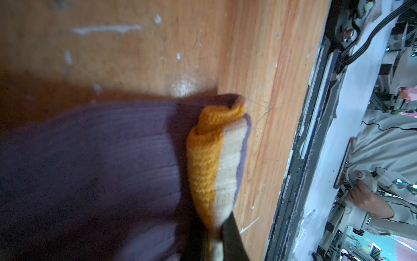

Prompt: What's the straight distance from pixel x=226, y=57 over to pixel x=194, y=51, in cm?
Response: about 2.2 cm

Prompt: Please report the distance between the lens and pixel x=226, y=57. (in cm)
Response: about 8.5 cm

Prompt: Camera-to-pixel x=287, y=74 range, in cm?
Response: about 13.0 cm

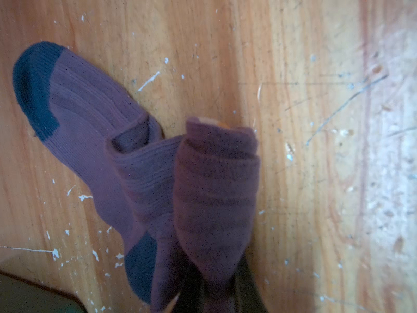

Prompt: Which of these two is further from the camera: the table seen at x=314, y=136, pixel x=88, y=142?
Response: pixel x=88, y=142

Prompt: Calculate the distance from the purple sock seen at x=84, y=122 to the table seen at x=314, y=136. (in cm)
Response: about 14.2 cm

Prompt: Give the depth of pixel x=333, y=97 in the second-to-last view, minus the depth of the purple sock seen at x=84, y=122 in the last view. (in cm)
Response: 10.3 cm

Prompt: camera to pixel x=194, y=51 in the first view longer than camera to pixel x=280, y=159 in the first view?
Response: no

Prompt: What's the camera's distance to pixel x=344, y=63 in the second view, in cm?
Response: about 6.8 cm

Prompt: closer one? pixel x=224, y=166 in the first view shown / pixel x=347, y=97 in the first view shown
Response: pixel x=224, y=166 in the first view shown

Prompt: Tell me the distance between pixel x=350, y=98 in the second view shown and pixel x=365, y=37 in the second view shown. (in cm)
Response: about 2.2 cm

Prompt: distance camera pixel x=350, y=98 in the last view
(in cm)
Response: about 6.9 cm

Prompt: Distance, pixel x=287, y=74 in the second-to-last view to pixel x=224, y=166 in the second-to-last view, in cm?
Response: about 10.7 cm

